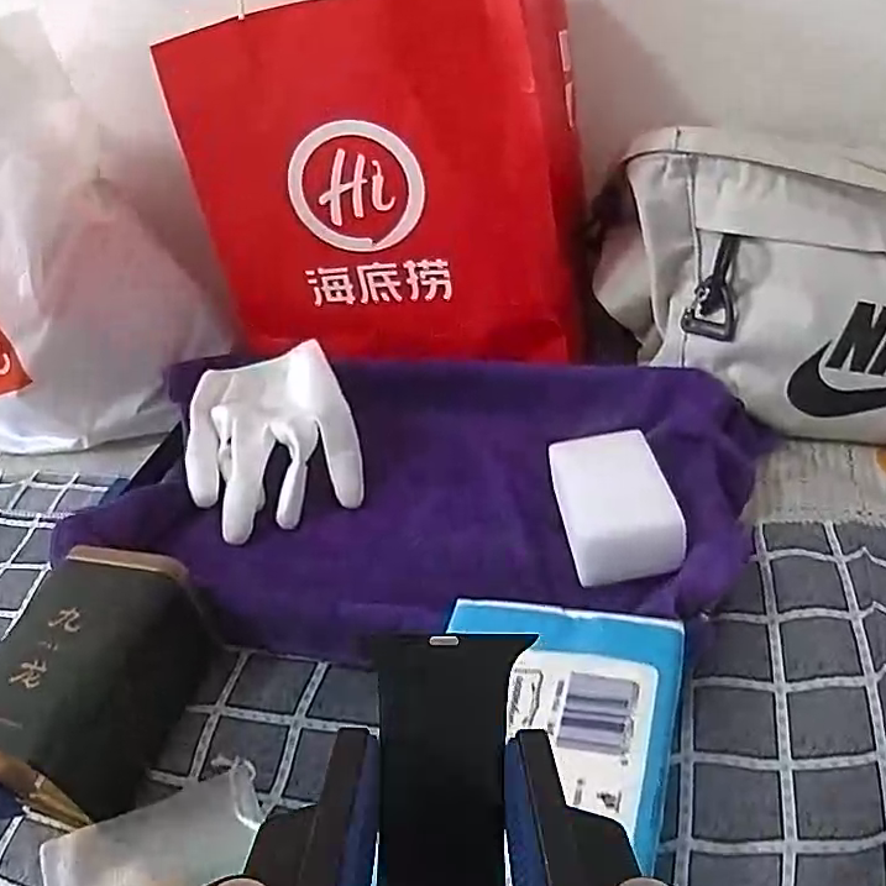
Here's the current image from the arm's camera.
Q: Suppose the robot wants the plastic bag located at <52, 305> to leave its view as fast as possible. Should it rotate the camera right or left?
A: right
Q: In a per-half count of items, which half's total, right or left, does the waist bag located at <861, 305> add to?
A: right
